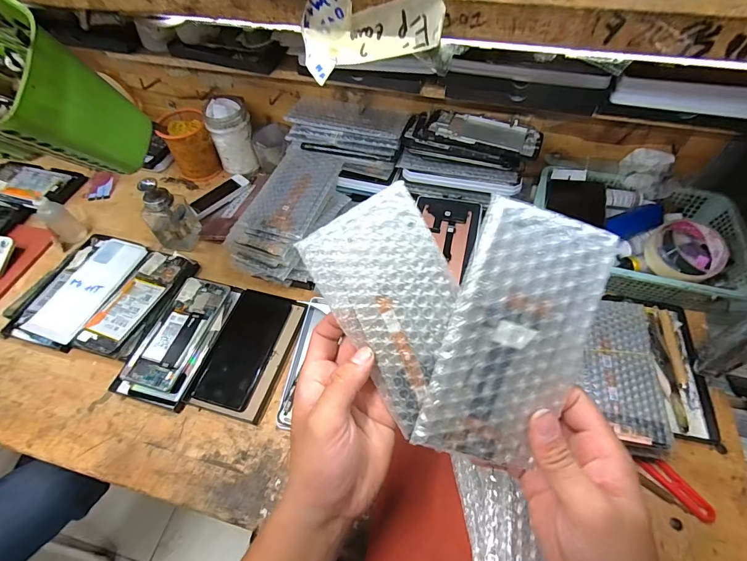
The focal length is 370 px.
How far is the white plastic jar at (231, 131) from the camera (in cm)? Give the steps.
Opposite edges: (222, 96), (238, 174)
True size across the line of sight: about 14.5 cm
Size in pixels = sqrt((238 - 222)^2 + (174 - 96)^2) = 80 px
Distance = focal length * true size / size in pixels = 370 * 14.5 / 80 = 67.1 cm
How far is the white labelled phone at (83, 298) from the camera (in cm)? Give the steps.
Opposite edges: (133, 243), (41, 337)
True size across the line of sight: about 19.5 cm
Size in pixels = sqrt((133 - 41)^2 + (337 - 243)^2) = 132 px
Distance = focal length * true size / size in pixels = 370 * 19.5 / 132 = 54.7 cm
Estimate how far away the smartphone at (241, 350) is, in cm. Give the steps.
Opposite edges: (268, 294), (215, 405)
True size across the line of sight: about 16.7 cm
Size in pixels = sqrt((268 - 215)^2 + (405 - 294)^2) = 123 px
Distance = focal length * true size / size in pixels = 370 * 16.7 / 123 = 50.2 cm
